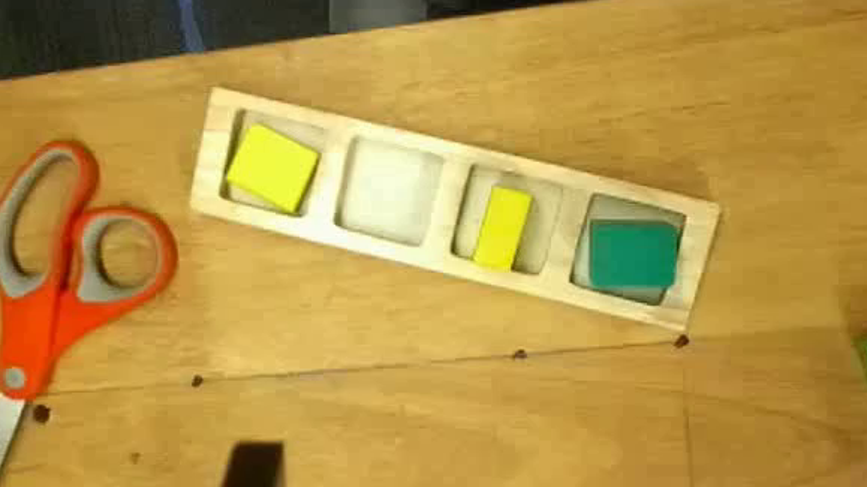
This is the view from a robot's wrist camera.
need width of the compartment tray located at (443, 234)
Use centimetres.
5.4 cm
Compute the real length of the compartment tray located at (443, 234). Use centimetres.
21.9 cm
